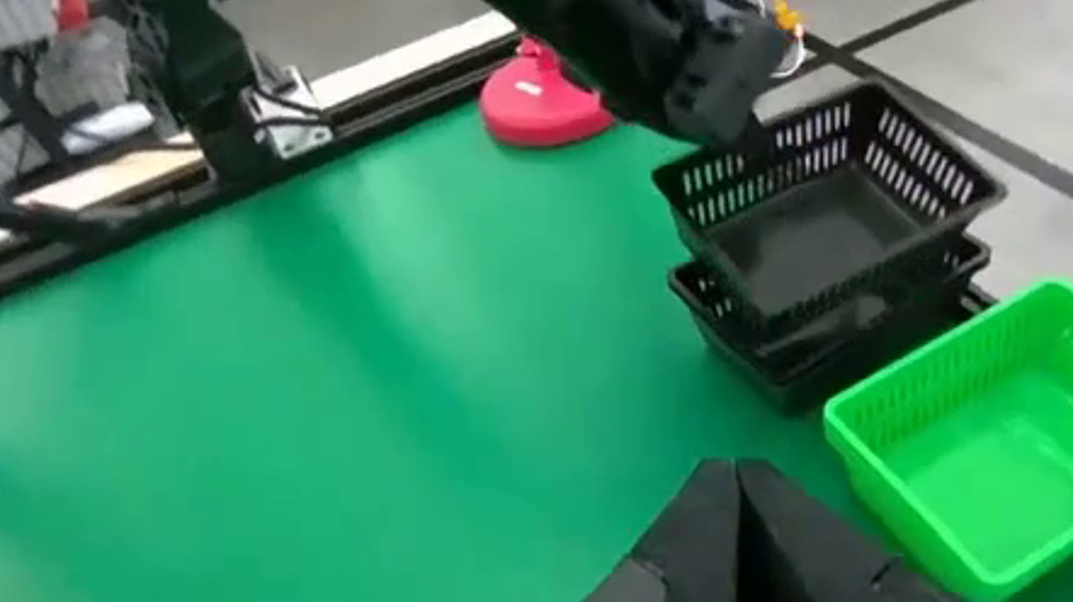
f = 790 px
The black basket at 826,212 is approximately 15 centimeters in width.
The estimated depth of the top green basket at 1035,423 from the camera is 42 centimeters.
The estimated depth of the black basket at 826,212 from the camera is 47 centimeters.
